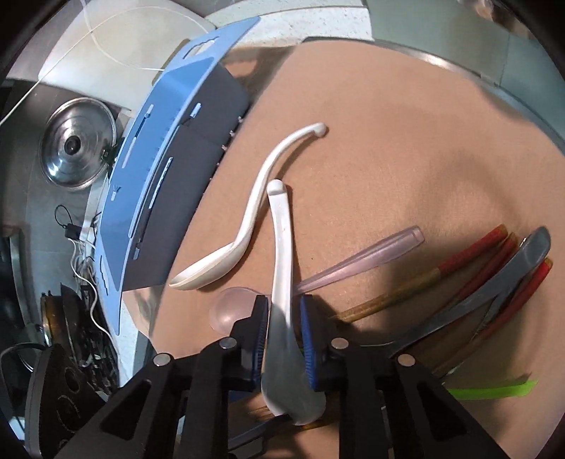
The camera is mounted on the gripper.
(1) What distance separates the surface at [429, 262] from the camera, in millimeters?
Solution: The estimated depth of the surface at [429, 262] from the camera is 96 mm.
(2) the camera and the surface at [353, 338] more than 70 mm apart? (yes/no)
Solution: Yes
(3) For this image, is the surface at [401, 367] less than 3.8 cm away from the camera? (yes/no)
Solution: No
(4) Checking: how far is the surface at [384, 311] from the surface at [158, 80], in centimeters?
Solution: The direct distance between the surface at [384, 311] and the surface at [158, 80] works out to 38.2 cm.
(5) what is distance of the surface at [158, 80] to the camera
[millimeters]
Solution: Seen from the camera, the surface at [158, 80] lies at a depth of 210 mm.
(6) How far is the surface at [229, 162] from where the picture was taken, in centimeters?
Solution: In this image, the depth of the surface at [229, 162] is roughly 18.6 cm.
